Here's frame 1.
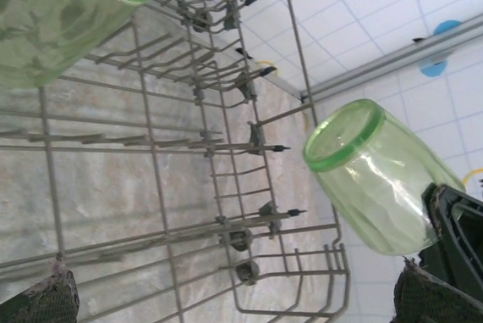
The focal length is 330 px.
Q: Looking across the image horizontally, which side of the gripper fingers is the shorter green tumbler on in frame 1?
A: right
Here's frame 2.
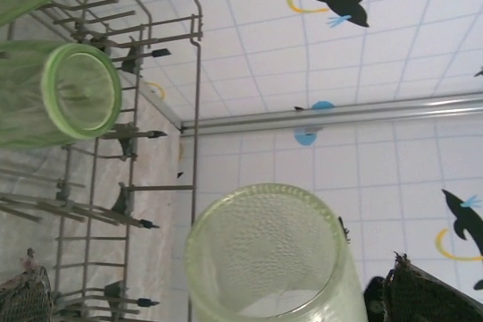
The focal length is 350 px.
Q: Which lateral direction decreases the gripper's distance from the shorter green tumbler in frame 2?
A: left
